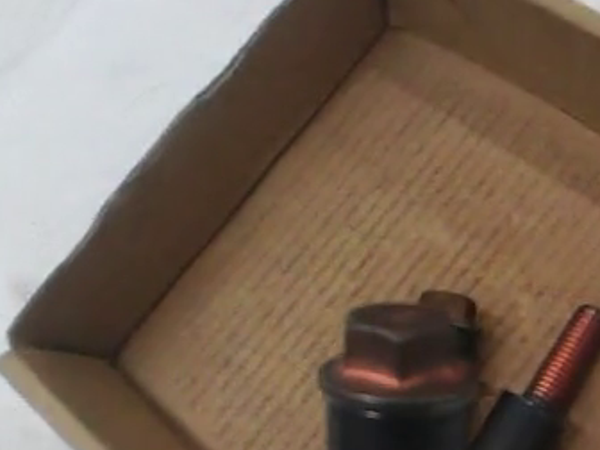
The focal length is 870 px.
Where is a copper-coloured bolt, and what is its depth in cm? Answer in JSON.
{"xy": [577, 349], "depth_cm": 21.9}
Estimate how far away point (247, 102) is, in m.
0.239
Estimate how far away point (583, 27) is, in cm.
20.8
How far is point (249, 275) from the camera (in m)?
0.251
